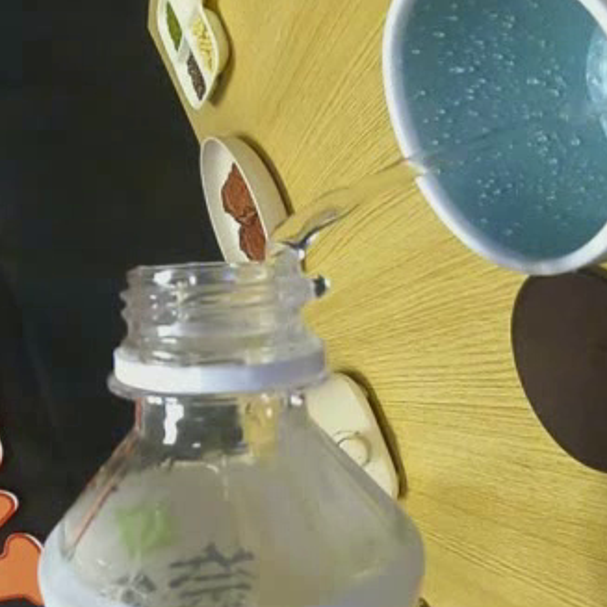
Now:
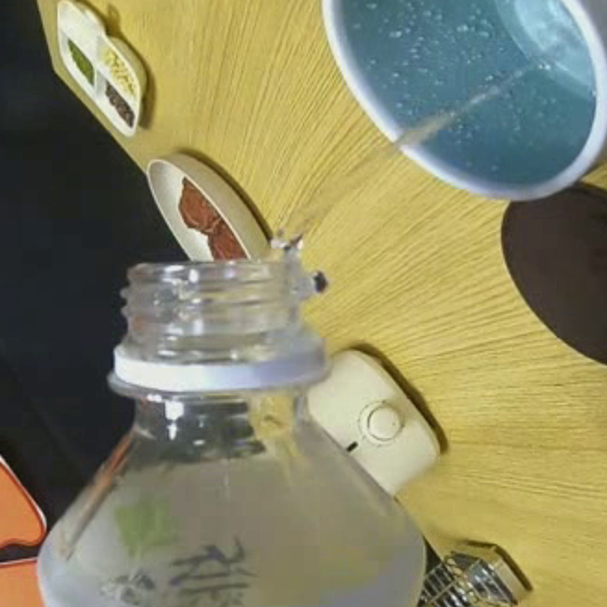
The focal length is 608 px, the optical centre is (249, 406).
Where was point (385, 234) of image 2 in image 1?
[405, 270]
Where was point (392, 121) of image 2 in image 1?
[421, 158]
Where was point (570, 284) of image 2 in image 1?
[566, 371]
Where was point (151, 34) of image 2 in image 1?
[244, 15]
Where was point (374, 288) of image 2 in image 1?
[379, 320]
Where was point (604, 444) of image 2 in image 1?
[551, 536]
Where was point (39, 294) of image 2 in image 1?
[65, 237]
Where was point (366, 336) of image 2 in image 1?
[360, 364]
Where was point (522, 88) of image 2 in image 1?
[573, 157]
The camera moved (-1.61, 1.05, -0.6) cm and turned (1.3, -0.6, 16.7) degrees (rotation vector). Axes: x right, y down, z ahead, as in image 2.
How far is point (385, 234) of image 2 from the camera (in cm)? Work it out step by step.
In image 1: (405, 270)
Lens distortion: too large to triangulate
Depth ≈ 33.9 cm
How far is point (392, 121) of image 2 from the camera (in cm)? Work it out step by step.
In image 1: (421, 158)
Lens distortion: too large to triangulate
Depth ≈ 13.4 cm
